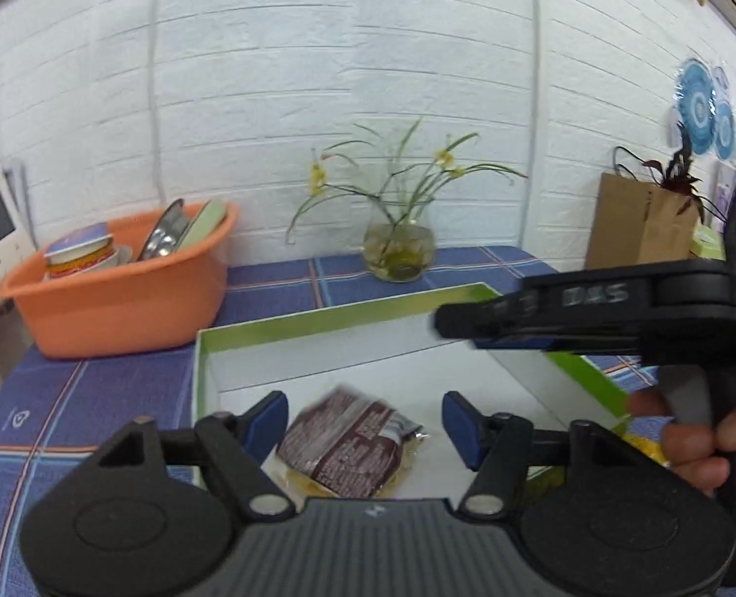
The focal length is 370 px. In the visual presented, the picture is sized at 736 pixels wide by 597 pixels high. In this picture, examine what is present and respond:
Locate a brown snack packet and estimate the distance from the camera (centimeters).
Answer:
(347, 444), 22.1 centimeters

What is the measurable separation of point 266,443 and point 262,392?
205 mm

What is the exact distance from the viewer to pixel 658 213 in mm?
548

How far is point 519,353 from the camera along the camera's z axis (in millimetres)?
315

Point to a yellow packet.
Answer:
(645,447)

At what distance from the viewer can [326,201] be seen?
57.2 centimetres

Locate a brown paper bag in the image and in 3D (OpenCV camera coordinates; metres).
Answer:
(637,227), at (0.538, -0.147, 0.582)

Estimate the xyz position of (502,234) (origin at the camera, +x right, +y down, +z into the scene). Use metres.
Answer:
(0.259, -0.126, 0.670)

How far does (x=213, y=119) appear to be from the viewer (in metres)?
0.47

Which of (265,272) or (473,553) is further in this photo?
(265,272)

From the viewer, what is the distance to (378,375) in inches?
13.09

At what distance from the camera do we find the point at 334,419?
9.41 inches

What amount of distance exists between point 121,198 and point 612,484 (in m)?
0.65

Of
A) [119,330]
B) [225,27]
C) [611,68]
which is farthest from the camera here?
[611,68]

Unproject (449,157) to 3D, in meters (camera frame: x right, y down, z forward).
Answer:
(0.106, -0.185, 0.447)

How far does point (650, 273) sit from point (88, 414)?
413 mm

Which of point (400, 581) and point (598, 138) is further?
point (598, 138)

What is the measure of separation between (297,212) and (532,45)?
0.53 meters

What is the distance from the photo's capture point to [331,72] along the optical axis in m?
0.48

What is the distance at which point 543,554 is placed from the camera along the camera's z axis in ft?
0.14

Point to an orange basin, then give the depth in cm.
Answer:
(120, 297), 30.1 cm
